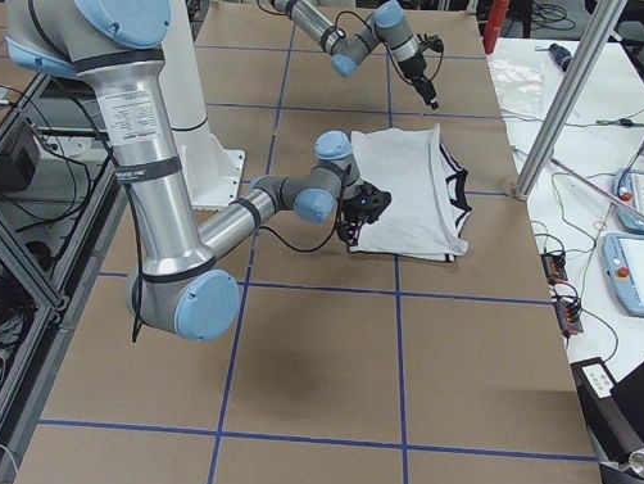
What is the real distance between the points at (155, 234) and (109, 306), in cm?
60.7
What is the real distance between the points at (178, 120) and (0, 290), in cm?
134.6
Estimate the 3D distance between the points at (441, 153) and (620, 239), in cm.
60.5
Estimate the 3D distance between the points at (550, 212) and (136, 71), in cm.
140.0
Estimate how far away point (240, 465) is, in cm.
98.4
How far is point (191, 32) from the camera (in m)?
1.128
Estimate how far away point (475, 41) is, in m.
2.009
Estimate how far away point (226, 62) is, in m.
1.885
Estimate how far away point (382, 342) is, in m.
1.153
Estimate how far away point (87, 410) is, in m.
1.056
